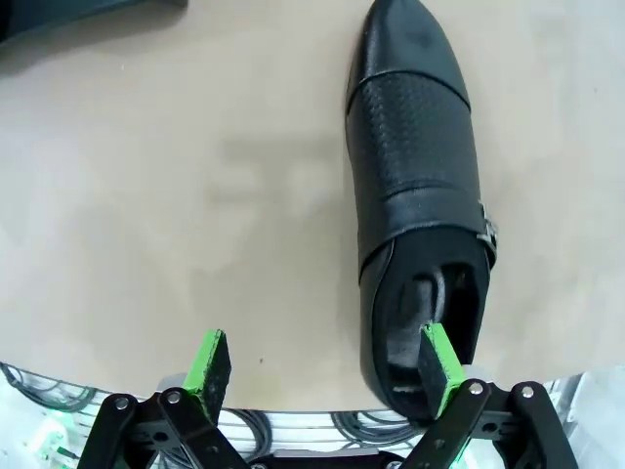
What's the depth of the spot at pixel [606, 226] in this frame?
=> 9.9 in
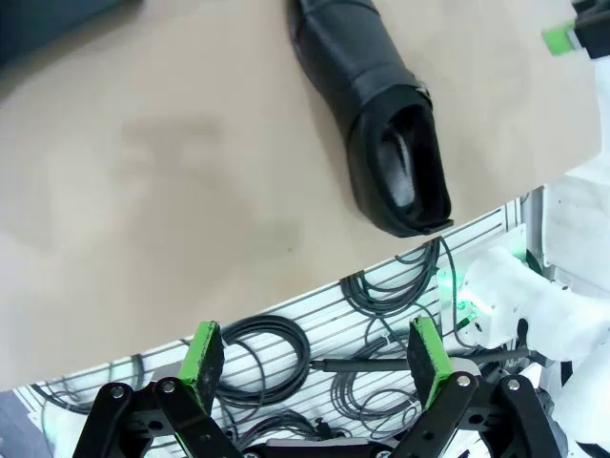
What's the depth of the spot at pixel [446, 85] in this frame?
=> 13.0 in
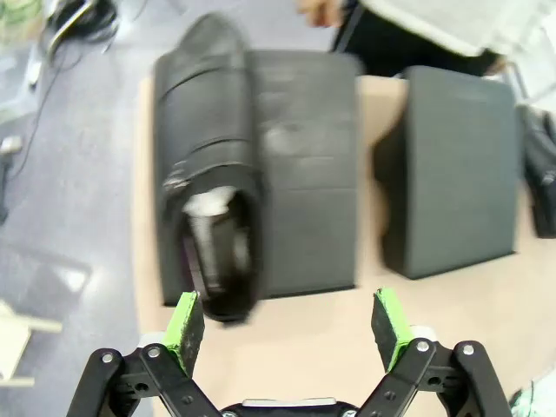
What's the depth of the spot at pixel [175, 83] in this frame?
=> 9.8 in
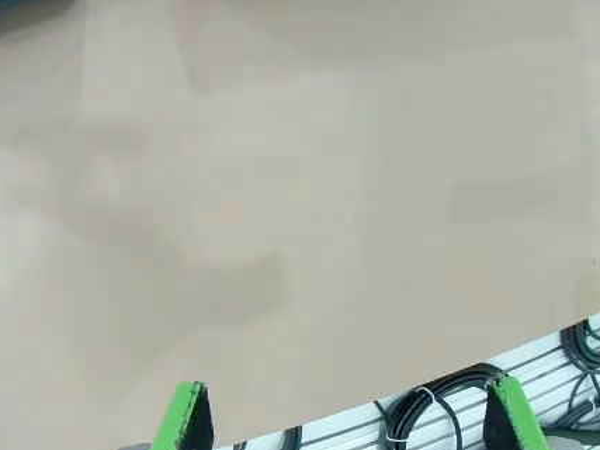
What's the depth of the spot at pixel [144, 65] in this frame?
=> 11.3 in
